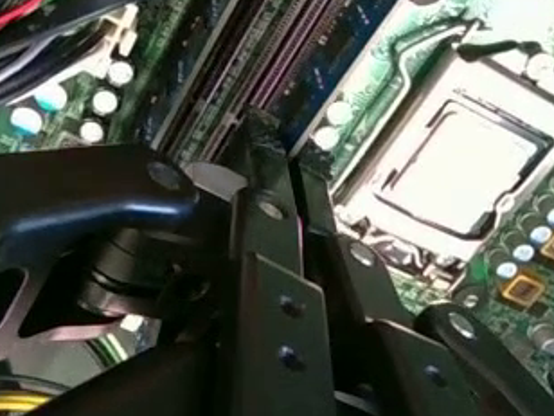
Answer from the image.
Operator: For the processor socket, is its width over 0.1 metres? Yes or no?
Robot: No
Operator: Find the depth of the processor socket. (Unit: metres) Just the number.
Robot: 0.189
